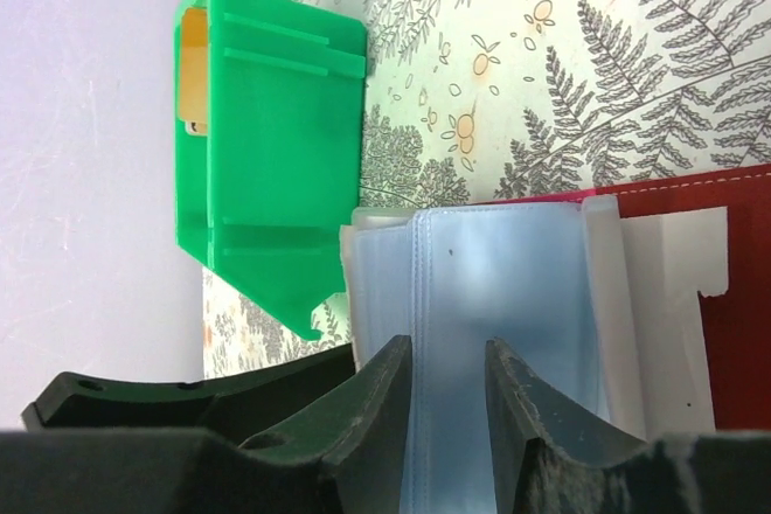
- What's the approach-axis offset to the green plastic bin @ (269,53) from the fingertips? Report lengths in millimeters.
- 151 millimeters.
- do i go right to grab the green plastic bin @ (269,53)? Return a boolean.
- False
